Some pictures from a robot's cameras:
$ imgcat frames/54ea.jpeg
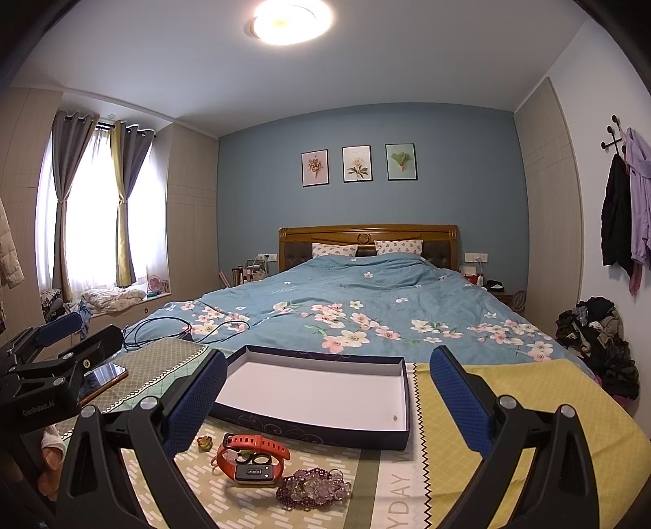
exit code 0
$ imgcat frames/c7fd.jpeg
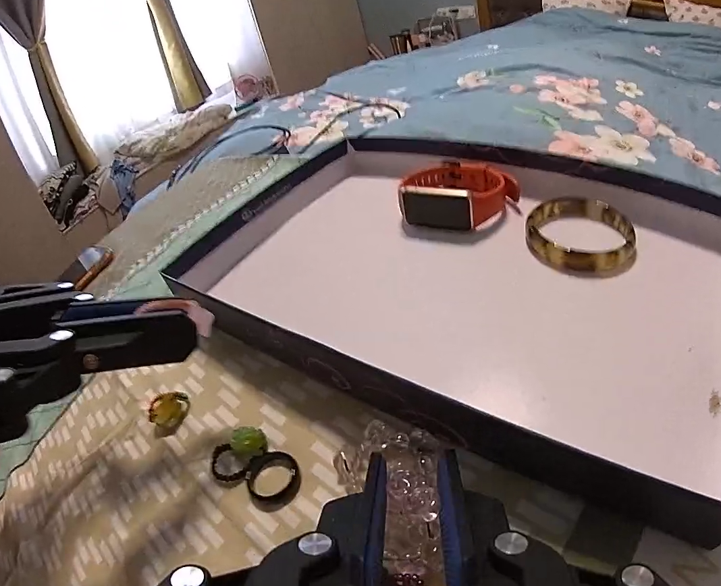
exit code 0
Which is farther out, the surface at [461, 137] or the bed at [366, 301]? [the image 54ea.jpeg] the surface at [461, 137]
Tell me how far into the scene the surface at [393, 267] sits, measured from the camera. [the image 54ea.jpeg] 6.3 feet
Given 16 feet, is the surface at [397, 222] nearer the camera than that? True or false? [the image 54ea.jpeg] true
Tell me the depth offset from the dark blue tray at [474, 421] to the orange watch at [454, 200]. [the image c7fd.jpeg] 0.3 feet
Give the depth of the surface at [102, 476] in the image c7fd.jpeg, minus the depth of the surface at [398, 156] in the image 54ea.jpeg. -6.7 feet
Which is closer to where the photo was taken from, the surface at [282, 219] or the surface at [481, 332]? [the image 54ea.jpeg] the surface at [481, 332]
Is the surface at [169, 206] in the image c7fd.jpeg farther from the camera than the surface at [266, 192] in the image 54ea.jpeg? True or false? false
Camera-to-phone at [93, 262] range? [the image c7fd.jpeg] 1.2 feet
